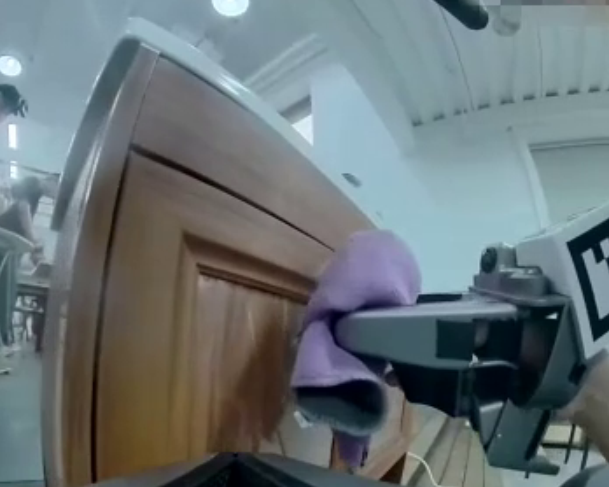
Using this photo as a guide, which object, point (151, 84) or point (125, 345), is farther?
point (151, 84)

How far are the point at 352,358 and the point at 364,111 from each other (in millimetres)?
3710

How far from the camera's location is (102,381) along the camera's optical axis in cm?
7.4

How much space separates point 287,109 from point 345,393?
17.535ft

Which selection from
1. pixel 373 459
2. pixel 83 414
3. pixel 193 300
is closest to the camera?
pixel 83 414

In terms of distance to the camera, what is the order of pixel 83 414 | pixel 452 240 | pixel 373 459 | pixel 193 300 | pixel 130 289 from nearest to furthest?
pixel 83 414 → pixel 130 289 → pixel 193 300 → pixel 373 459 → pixel 452 240

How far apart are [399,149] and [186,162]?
3.135 meters

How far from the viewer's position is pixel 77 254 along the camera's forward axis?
0.080 metres

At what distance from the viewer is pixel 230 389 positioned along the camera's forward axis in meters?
0.134

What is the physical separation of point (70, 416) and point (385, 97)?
2.841 m

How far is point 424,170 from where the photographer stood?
108.82 inches

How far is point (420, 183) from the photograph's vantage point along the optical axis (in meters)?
2.755

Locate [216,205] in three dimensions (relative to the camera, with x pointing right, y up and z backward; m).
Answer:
(-0.049, 0.023, -0.148)

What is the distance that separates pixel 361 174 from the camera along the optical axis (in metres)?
3.145

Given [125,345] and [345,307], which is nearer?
[125,345]

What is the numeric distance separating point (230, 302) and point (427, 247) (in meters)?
2.660

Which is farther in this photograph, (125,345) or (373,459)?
(373,459)

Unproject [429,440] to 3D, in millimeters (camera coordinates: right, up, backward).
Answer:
(630, -827, -985)

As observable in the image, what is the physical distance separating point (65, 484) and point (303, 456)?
0.611ft

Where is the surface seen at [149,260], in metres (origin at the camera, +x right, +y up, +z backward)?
(-0.069, -0.005, -0.108)

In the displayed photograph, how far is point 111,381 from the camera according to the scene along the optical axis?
0.254 ft

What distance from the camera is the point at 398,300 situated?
0.538ft

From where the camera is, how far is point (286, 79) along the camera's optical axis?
4381 mm
